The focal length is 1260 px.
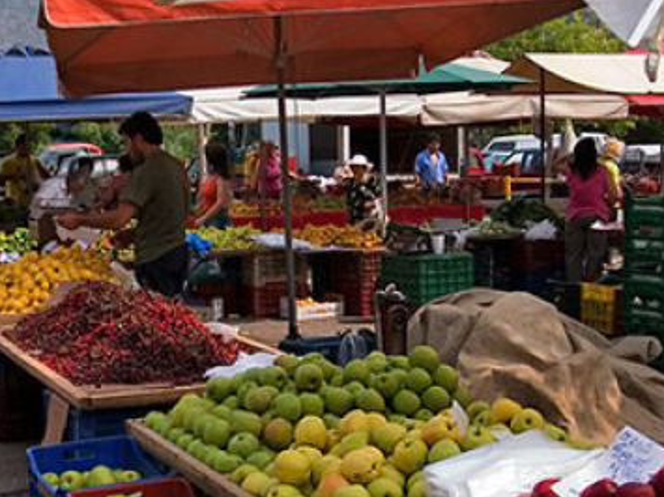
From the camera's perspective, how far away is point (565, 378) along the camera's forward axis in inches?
261

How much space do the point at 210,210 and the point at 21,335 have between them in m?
6.80

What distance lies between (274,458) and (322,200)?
1212 cm

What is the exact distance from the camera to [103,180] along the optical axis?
53.2ft

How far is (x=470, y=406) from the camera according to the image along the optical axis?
16.8 feet

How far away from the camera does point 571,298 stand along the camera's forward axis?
35.1 ft

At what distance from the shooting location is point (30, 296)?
9.74m

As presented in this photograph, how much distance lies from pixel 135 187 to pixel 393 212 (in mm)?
10993

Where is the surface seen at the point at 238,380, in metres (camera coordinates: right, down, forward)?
(-0.41, 0.58, 5.53)

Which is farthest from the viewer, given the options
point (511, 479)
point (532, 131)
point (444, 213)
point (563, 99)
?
point (532, 131)

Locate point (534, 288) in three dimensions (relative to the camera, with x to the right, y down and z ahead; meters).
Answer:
(2.27, 0.46, 14.47)

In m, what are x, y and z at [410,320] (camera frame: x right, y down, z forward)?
(0.48, 0.44, 7.78)

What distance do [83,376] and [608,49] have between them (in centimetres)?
4288

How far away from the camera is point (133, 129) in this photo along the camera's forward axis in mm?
8992

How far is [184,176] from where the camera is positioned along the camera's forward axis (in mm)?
8958

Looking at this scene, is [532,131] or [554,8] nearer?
[554,8]

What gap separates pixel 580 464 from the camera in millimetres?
4023

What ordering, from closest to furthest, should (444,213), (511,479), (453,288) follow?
1. (511,479)
2. (453,288)
3. (444,213)

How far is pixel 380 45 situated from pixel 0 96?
20.2 ft

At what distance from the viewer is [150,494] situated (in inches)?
188

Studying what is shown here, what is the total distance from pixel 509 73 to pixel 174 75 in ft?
24.2

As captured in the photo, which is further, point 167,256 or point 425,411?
point 167,256

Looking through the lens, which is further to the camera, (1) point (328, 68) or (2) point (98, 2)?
(1) point (328, 68)
